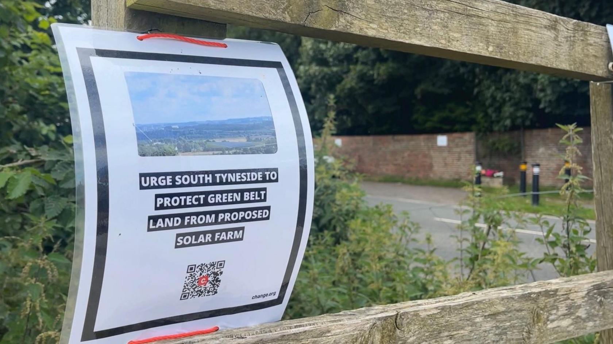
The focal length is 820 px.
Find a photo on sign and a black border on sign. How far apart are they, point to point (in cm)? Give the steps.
Photo on sign: at (200, 114), depth ≈ 75.9 cm
Black border on sign: at (103, 187), depth ≈ 73.5 cm
Difference across the image ≈ 10.7 cm
Depth difference = 75.9 − 73.5 = 2.4 cm
Total distance = √(difference across the image² + depth difference²) = √(10.7² + 2.4²) = 11.0 cm
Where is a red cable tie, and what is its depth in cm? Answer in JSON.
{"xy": [174, 336], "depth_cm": 75.8}
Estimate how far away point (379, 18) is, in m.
0.818
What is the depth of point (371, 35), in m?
0.816
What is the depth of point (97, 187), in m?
0.734
